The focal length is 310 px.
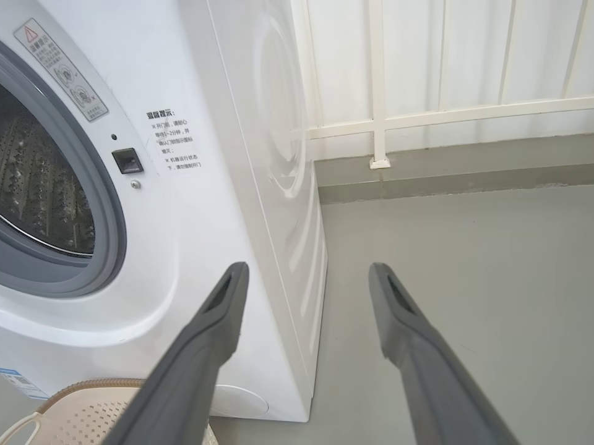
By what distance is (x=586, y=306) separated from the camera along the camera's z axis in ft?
1.929

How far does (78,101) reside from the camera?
0.258 m

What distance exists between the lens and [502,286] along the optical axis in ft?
2.231

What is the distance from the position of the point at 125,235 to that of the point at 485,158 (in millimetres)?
1197

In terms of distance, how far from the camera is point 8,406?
612mm

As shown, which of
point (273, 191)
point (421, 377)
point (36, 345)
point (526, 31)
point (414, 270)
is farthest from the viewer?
point (526, 31)

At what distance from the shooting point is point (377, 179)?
3.669 ft

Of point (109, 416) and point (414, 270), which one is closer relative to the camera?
point (109, 416)

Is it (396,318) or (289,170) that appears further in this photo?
(289,170)

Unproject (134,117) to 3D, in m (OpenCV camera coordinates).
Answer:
(-0.124, -0.080, 0.238)

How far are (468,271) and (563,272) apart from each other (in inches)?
8.06

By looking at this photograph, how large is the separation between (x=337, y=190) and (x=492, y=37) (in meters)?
0.693

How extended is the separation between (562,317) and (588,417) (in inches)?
8.39

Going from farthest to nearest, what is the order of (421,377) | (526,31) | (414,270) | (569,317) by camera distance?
1. (526,31)
2. (414,270)
3. (569,317)
4. (421,377)

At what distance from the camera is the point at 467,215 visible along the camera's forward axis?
0.955 m

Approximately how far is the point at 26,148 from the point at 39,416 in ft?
1.697

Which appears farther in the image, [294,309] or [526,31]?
[526,31]

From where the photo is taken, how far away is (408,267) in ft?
2.610

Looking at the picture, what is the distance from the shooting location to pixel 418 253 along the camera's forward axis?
2.736 ft

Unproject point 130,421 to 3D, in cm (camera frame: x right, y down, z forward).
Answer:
(-3.2, 3.8, 5.5)

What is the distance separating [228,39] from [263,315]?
269 millimetres

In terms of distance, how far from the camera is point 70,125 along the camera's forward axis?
27.1 centimetres

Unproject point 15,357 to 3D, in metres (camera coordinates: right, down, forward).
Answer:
(-0.485, 0.232, 0.490)
